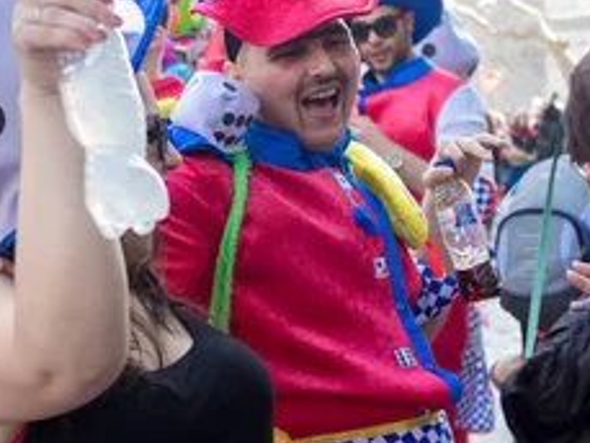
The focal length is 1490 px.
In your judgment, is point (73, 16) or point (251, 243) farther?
point (251, 243)

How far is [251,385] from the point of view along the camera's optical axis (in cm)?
211

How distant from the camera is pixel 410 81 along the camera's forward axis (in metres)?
5.22

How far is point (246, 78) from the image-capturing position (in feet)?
9.80

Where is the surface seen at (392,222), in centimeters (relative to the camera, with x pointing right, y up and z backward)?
(21, 0, -317)

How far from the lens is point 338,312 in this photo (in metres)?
2.85

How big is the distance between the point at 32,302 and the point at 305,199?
1.26m

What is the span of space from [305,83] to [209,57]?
1.06 ft

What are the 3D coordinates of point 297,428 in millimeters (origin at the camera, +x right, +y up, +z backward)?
(4, -385, -2786)

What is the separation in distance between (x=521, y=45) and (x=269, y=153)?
48862 millimetres

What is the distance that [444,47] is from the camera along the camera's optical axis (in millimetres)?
5866

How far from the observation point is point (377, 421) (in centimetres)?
282

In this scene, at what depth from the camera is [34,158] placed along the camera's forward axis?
66.3 inches

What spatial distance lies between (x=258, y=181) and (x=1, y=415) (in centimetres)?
110

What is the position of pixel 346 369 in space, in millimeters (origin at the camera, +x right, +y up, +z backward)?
(95, -275, -2793)

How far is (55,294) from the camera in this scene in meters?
1.69

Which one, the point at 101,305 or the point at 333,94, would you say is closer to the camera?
the point at 101,305

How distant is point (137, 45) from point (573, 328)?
0.80 m

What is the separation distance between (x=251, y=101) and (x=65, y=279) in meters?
1.23

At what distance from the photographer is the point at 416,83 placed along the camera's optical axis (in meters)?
5.21
